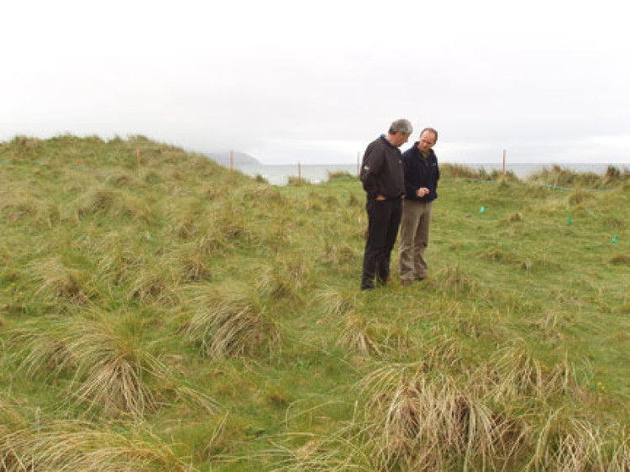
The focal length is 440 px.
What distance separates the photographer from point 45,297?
12.9 feet

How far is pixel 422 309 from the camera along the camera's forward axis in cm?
402

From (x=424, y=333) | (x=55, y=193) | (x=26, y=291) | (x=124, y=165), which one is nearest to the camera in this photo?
(x=424, y=333)

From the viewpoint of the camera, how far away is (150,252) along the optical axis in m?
5.59

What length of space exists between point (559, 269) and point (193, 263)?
4499 mm

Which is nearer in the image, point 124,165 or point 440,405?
point 440,405

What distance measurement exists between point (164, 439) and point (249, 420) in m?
0.46

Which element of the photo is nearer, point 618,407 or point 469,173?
point 618,407

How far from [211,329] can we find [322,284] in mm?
1685

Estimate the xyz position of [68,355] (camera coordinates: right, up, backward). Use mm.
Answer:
(-1615, -784, -2891)

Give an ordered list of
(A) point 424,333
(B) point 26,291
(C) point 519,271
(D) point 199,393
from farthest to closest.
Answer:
(C) point 519,271
(B) point 26,291
(A) point 424,333
(D) point 199,393

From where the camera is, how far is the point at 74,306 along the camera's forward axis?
3.73 metres

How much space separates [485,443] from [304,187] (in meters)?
11.1

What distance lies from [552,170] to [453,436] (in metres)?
13.2

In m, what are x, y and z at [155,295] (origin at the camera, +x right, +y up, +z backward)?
(-1.53, -0.57, -4.23)

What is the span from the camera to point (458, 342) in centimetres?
307

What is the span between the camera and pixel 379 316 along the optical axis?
12.6ft

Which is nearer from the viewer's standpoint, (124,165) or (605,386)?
(605,386)

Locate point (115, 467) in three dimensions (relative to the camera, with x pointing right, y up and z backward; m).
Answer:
(-0.84, -0.98, -1.87)

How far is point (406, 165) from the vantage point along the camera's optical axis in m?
4.59

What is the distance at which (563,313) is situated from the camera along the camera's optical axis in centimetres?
394

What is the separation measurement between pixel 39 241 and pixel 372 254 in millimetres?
4235

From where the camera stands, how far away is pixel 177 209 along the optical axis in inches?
287
